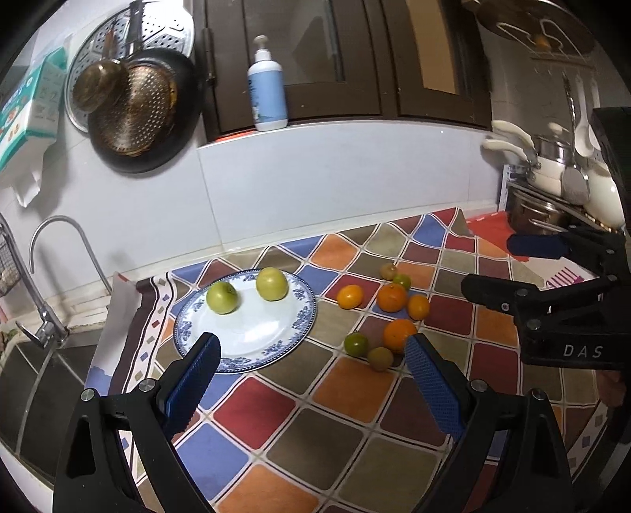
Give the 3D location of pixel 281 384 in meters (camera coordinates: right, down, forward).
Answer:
(-0.034, 0.128, 0.243)

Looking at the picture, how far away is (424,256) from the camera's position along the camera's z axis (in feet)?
1.406

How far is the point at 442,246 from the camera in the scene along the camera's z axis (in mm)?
454

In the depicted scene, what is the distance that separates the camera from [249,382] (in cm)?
24.9

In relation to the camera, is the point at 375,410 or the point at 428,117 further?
the point at 428,117

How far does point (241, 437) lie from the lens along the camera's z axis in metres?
0.189

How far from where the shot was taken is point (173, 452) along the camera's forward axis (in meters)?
0.041

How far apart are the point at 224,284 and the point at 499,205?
70.2cm

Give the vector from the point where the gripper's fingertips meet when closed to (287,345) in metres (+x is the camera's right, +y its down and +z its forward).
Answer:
(-0.029, 0.058, 0.147)

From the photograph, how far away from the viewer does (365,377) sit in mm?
239

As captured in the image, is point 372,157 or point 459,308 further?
point 372,157

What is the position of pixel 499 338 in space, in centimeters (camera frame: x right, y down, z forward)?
(24.7, 9.3, 23.9)

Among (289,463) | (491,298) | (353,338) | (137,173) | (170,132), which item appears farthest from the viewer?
(137,173)

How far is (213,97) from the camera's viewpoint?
1.147 ft

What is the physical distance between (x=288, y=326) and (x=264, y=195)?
234 mm

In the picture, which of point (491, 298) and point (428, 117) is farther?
point (428, 117)

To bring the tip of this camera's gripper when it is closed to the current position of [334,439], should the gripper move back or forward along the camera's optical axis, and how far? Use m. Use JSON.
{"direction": "forward", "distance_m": 0.052}

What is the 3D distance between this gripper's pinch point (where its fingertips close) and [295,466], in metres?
0.146

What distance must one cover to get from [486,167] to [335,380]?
0.626 metres

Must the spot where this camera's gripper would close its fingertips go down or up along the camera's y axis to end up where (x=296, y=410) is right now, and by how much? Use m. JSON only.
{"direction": "down", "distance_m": 0.109}

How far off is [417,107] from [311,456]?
651mm

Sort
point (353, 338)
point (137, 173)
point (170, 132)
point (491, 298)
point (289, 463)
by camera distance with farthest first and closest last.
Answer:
point (137, 173)
point (170, 132)
point (353, 338)
point (289, 463)
point (491, 298)

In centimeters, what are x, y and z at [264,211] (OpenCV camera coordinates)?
(-8.6, -10.3, 42.6)

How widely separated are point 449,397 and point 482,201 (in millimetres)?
664

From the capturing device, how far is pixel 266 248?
1.414ft

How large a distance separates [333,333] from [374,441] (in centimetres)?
14.9

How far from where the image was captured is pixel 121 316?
32.7cm
